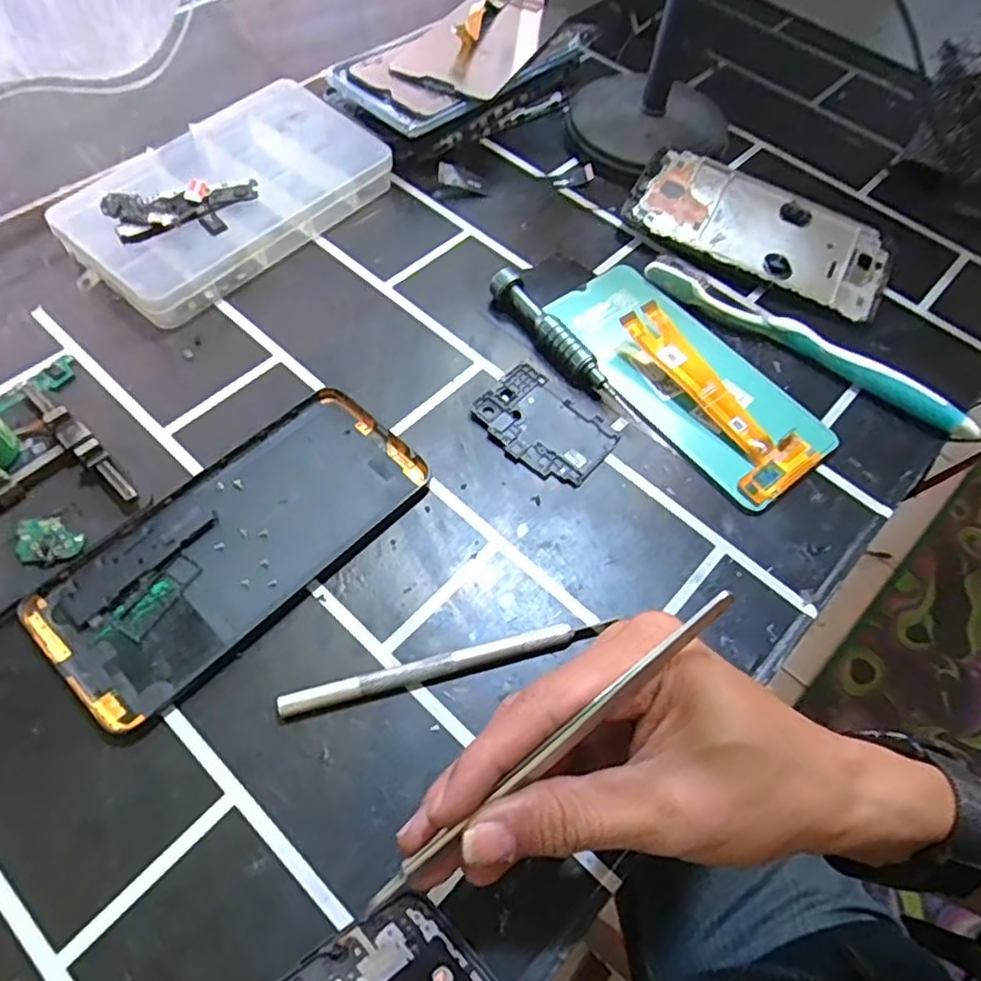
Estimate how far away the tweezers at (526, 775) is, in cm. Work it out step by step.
Edge pixels: (364, 913), (731, 597)
Actual size parallel to the image plane ~ 14.2 cm
Size in pixels = sqrt((731 - 364)**2 + (913 - 597)**2) = 484 px
Focal length ~ 680 px
Distance = focal length * actual size / size in pixels = 680 * 14.2 / 484 = 20.0 cm
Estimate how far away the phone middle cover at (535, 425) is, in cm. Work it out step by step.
Edge pixels: (487, 390), (595, 469)
Actual size parallel to the image plane ~ 6.6 cm
Size in pixels = sqrt((595 - 487)**2 + (469 - 390)**2) = 134 px
Distance = focal length * actual size / size in pixels = 680 * 6.6 / 134 = 33.5 cm
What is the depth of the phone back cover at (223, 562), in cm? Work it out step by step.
Edge pixels: (62, 680), (395, 435)
Actual size parallel to the image plane ~ 17.9 cm
Size in pixels = sqrt((395 - 62)**2 + (680 - 435)**2) = 413 px
Distance = focal length * actual size / size in pixels = 680 * 17.9 / 413 = 29.5 cm
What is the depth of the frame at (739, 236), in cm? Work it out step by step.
Edge pixels: (638, 180), (885, 286)
Actual size parallel to the image plane ~ 15.8 cm
Size in pixels = sqrt((885 - 638)**2 + (286 - 180)**2) = 269 px
Distance = focal length * actual size / size in pixels = 680 * 15.8 / 269 = 39.9 cm
